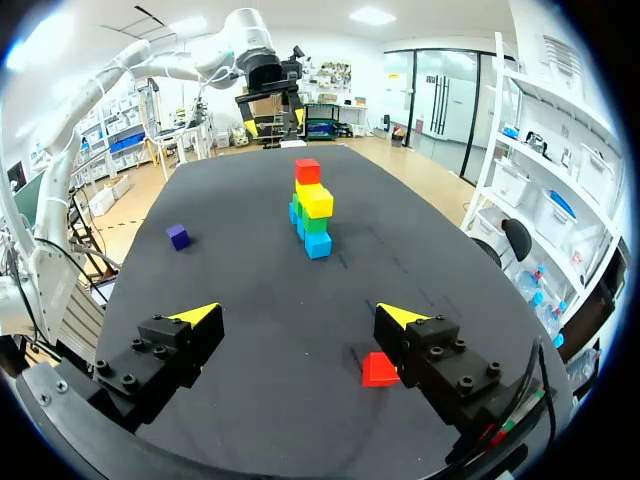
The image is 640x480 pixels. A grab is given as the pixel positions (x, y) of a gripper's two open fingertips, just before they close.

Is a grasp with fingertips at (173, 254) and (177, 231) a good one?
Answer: Yes

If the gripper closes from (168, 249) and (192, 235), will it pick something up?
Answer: Yes

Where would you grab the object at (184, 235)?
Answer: [[163, 239], [196, 243]]

